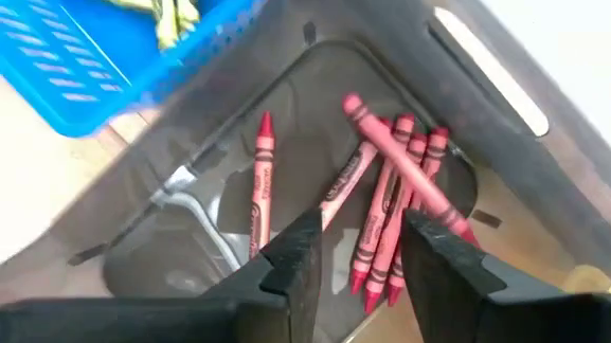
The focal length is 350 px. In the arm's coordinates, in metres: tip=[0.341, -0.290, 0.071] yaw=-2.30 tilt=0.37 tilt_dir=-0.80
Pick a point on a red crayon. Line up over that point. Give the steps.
Red crayon: pixel (370, 239)
Where the gripper would land: (353, 206)
Error right in the image ≈ 0.008 m
Error up in the image ≈ -0.016 m
Image right, in the arm's axes = (cos(yaw), sin(yaw)) = (cos(-2.30), sin(-2.30)) = (-0.666, -0.746)
Image up, in the arm's axes = (-sin(yaw), cos(yaw)) = (0.746, -0.666)
Move = error right · image right + error up · image up = 0.008 · (-0.666, -0.746) + (-0.016) · (0.746, -0.666) = (-0.017, 0.005) m
New position = tip + move = (0.341, -0.290) + (-0.017, 0.005) = (0.324, -0.285) m
Length of the move = √((-0.017)² + 0.005²) = 0.018 m
Lined up already (within 0.02 m)? 0.018 < 0.02, so yes
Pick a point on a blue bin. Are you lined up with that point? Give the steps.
Blue bin: pixel (85, 65)
Where the gripper would land: (353, 206)
Error right in the image ≈ -0.115 m
Error up in the image ≈ 0.063 m
Image right, in the arm's axes = (cos(yaw), sin(yaw)) = (cos(-2.30), sin(-2.30)) = (-0.666, -0.746)
Image up, in the arm's axes = (-sin(yaw), cos(yaw)) = (0.746, -0.666)
Move = error right · image right + error up · image up = -0.115 · (-0.666, -0.746) + 0.063 · (0.746, -0.666) = (0.124, 0.044) m
New position = tip + move = (0.341, -0.290) + (0.124, 0.044) = (0.465, -0.246) m
Length of the move = √(0.124² + 0.044²) = 0.132 m
Lined up (within 0.02 m)? 0.132 ≥ 0.02, so no
